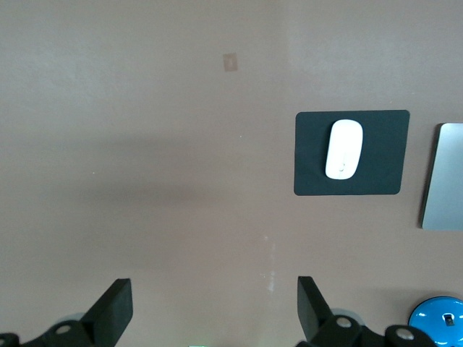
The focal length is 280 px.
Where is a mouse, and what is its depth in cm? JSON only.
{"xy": [346, 136], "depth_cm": 51.0}
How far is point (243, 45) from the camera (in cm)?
49.1
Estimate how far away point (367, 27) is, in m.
0.47
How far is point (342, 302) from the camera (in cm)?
62.1
